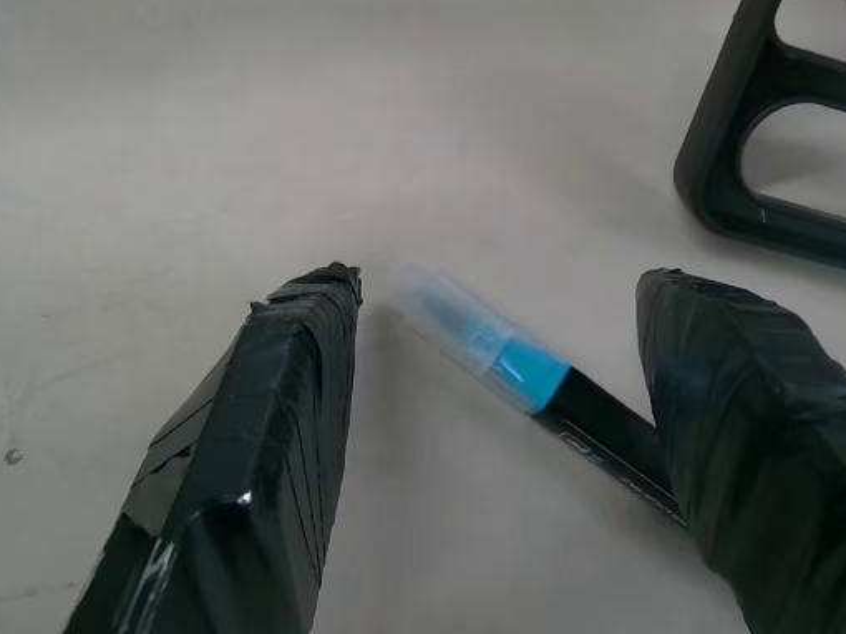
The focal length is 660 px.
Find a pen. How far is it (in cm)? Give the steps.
Position in the image: (478, 336)
Edge pixels: (530, 416), (568, 364)
Span in the image = √((568 - 530)² + (416 - 364)²) = 64 px
True span ≈ 1.0 cm
Depth = focal length · true span / span in the image = 660 · 1.0 / 64 = 10.3 cm
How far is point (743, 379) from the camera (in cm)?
6.8
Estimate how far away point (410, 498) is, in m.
0.098
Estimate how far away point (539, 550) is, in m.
0.098
